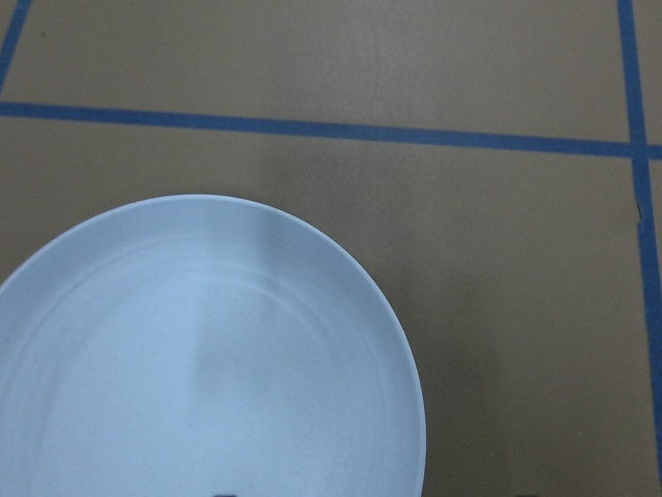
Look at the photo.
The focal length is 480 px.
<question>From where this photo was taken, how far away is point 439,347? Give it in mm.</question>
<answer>Approximately 255 millimetres</answer>
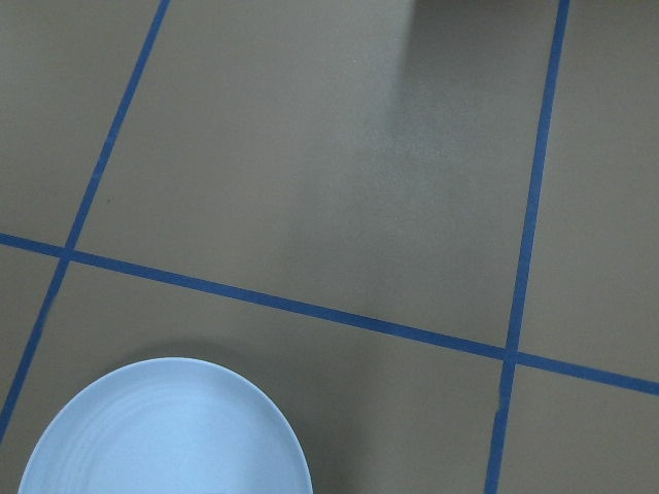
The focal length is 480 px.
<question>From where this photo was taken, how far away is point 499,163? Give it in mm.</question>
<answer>Approximately 439 millimetres</answer>
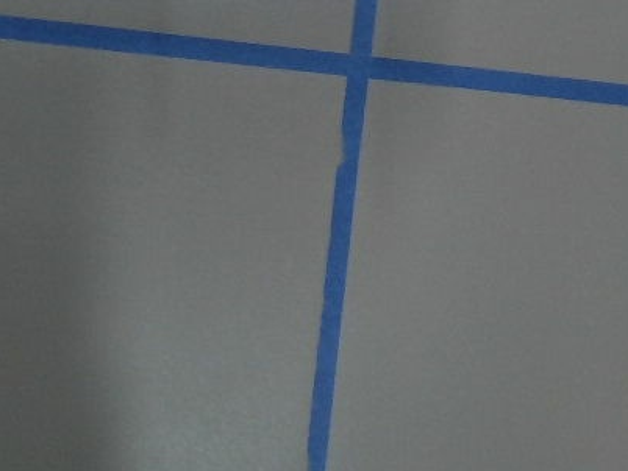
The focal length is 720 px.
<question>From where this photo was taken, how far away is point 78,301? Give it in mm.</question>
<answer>Approximately 316 millimetres</answer>
